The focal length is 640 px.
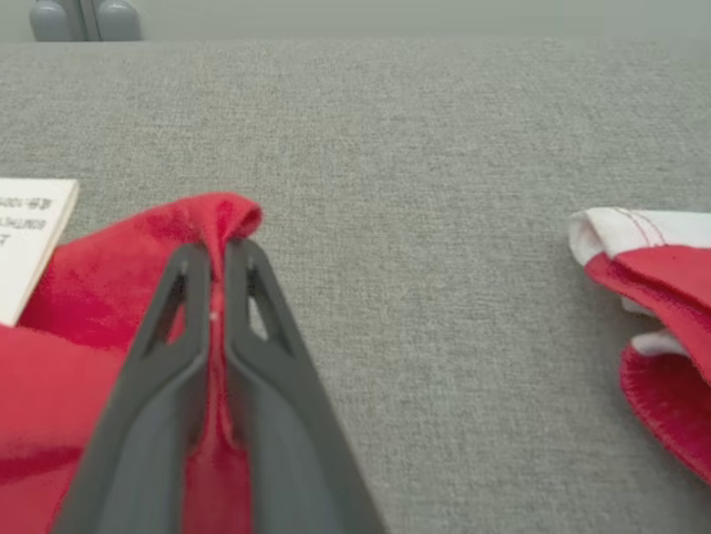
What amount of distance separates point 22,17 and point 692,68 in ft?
1.780

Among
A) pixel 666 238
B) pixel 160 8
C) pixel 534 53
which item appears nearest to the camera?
pixel 666 238

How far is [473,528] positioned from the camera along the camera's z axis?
0.551ft

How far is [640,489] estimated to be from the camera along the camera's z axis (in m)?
0.182

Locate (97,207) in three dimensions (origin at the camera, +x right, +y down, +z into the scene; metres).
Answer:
(-0.090, -0.021, 0.211)

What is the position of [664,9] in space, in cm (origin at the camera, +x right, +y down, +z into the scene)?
(26.9, -23.0, 61.6)

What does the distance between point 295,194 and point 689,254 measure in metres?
0.117

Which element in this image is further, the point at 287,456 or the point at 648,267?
the point at 648,267

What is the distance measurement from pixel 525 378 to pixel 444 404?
0.083 feet

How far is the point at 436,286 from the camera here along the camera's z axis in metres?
0.212

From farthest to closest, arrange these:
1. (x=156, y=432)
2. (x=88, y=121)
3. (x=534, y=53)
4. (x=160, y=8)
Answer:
(x=160, y=8) > (x=534, y=53) > (x=88, y=121) > (x=156, y=432)

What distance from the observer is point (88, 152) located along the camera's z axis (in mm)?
230

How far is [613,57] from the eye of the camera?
13.01 inches

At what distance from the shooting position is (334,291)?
0.204m

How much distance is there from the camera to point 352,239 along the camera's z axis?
21.9 centimetres

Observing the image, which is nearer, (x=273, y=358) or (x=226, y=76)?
(x=273, y=358)

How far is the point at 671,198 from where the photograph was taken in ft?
0.838

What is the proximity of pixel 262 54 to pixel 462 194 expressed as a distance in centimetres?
12.9

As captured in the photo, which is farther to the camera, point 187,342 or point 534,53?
point 534,53

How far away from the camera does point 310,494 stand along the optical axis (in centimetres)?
6.5

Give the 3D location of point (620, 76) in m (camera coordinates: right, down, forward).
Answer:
(0.117, -0.087, 0.314)

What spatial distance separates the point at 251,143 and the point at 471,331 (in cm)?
10.8

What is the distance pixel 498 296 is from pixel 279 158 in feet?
0.299
